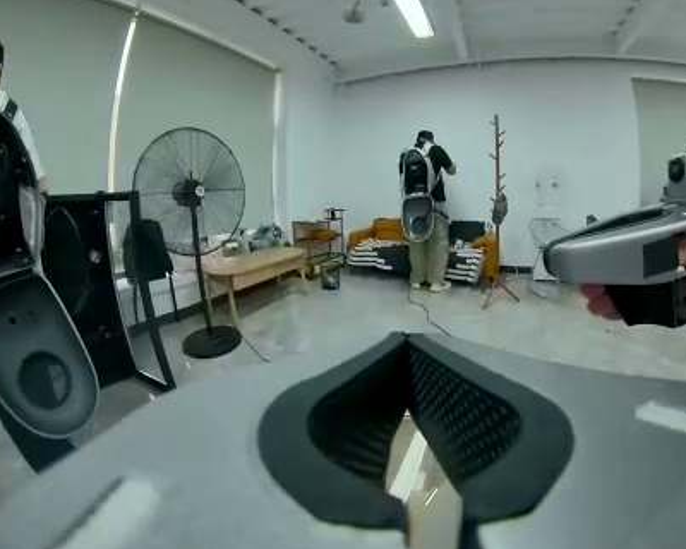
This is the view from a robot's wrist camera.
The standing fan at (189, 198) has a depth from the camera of 1.5 metres.
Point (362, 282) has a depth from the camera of 3.0 metres.
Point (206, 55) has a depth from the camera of 1.9 metres.
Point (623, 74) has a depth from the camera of 1.3 metres.
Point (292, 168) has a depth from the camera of 2.9 metres.
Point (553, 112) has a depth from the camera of 1.9 metres.
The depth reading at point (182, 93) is 1.8 metres.
